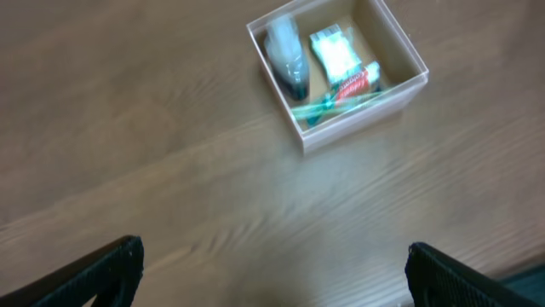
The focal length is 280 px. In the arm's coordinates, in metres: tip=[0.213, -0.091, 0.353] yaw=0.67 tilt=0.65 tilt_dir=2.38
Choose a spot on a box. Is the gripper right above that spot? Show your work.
Box: pixel (383, 45)
Where the gripper would land: (296, 217)
Error right in the picture ≈ 0.139 m
Error up in the picture ≈ 0.262 m
Picture right, in the arm's axes = (cos(yaw), sin(yaw)) = (cos(0.67), sin(0.67)) = (0.784, 0.621)
Picture up, in the arm's axes = (-sin(yaw), cos(yaw)) = (-0.621, 0.784)
Move = error right × picture right + error up × picture up = 0.139 × (0.784, 0.621) + 0.262 × (-0.621, 0.784) = (-0.054, 0.292) m
Target = tip + move = (0.213, -0.091) + (-0.054, 0.292) = (0.159, 0.201) m
Distance to move = √((-0.054)² + 0.292²) = 0.297 m
Lined up (within 0.02 m)? 0.297 ≥ 0.02, so no
